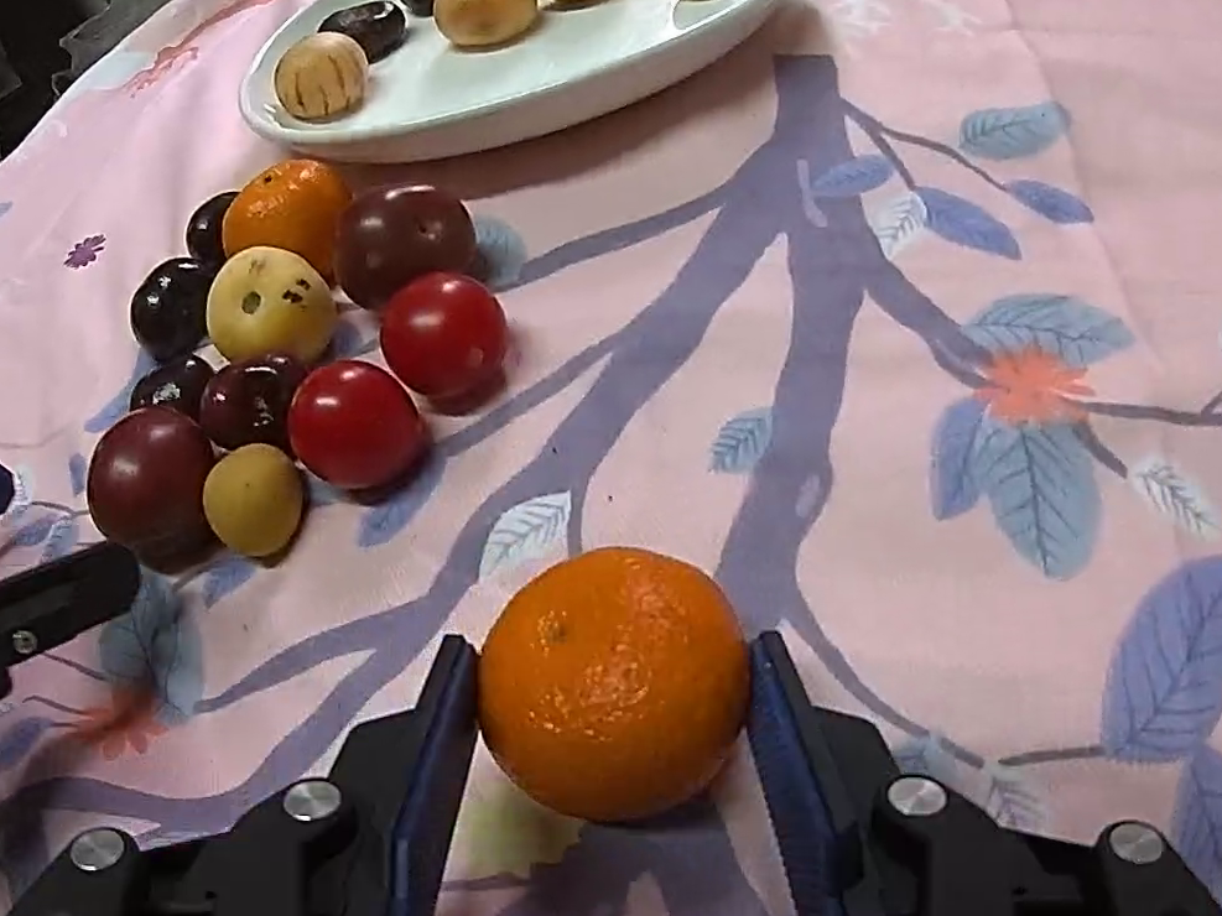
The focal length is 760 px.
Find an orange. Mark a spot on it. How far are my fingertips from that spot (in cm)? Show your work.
Where the fingertips would meet: pixel (623, 672), depth ~ 12.9 cm
Orange: pixel (615, 667), depth ~ 10.5 cm
Forward = object depth - fingertip depth = 10.5 - 12.9 = -2.4 cm
Right of the fingertips ~ -0.1 cm
Down from the fingertips ~ -0.8 cm
Distance = sqrt(forward**2 + right**2 + down**2) = sqrt((-2.4)**2 + (-0.1)**2 + (-0.8)**2) = 2.5 cm
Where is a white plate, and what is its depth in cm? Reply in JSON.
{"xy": [485, 114], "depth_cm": 21.3}
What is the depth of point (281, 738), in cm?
14.6
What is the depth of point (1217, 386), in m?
0.137
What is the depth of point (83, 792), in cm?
12.7
